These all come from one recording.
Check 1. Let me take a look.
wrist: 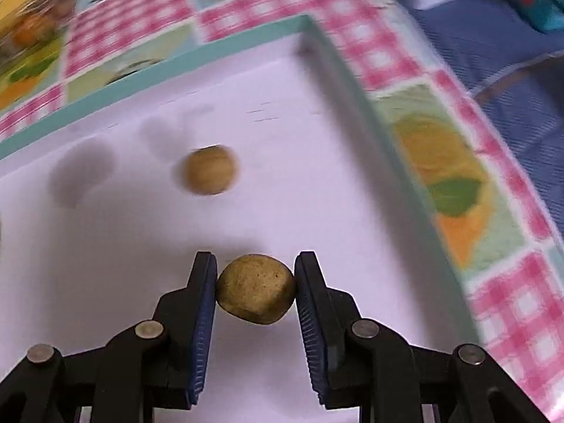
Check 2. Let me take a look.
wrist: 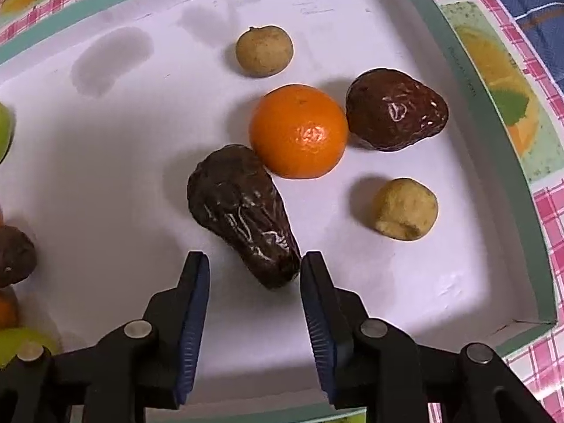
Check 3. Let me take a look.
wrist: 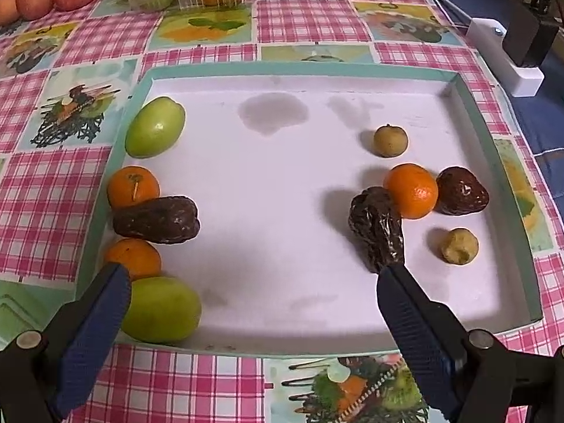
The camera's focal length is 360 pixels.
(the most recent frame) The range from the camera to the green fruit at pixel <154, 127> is 25.5 cm.
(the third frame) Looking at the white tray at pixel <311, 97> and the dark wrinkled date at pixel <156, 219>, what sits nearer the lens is the dark wrinkled date.
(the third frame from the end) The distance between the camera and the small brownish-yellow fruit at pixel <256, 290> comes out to 10.6 cm.
